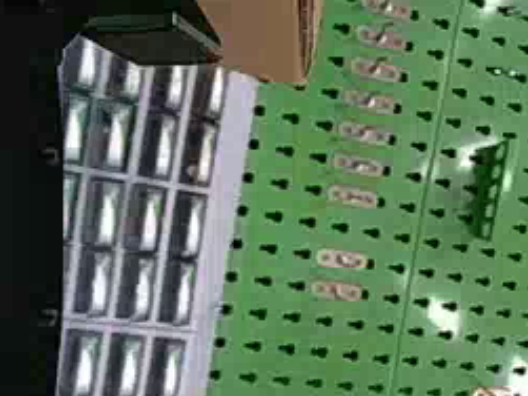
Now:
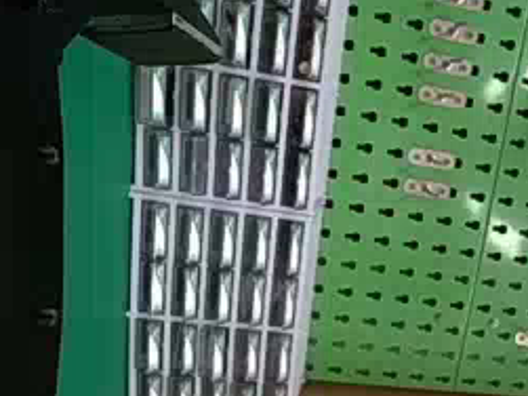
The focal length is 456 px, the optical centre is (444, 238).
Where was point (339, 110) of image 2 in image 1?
[241, 210]
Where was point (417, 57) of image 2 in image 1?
[326, 158]
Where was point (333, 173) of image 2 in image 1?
[232, 276]
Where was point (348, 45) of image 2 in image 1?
[253, 144]
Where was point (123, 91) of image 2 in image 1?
out of view
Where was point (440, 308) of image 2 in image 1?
out of view
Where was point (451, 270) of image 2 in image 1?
[364, 379]
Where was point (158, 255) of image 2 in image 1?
out of view
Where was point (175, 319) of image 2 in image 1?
out of view
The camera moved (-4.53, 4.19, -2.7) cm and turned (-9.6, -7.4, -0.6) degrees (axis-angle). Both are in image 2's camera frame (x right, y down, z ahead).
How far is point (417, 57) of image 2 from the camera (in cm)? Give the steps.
In image 1: (326, 158)
Lens distortion: small
Without the rotation = (326, 158) rotated by (9.6, 7.4, 0.6) degrees = (385, 78)
Disparity in x = 385 - 417 = -32 px
Pixels from centre = 385 - 444 = -59 px
Depth = (focal length * move right - pixels from centre * move ahead) / disparity = (456 * (-4.53) - (-59) * (-2.7)) / (-32) = (-2065.68 - 159.3) / (-32) = -2224.98 / (-32) = 69.5 cm
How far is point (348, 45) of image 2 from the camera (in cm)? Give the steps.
In image 1: (253, 144)
Lens distortion: small
Without the rotation = (253, 144) rotated by (9.6, 7.4, 0.6) degrees = (313, 65)
Disparity in x = 313 - 348 = -35 px
Pixels from centre = 313 - 444 = -131 px
Depth = (focal length * move right - pixels from centre * move ahead) / disparity = (456 * (-4.53) - (-131) * (-2.7)) / (-35) = (-2065.68 - 353.7) / (-35) = -2419.38 / (-35) = 69.1 cm
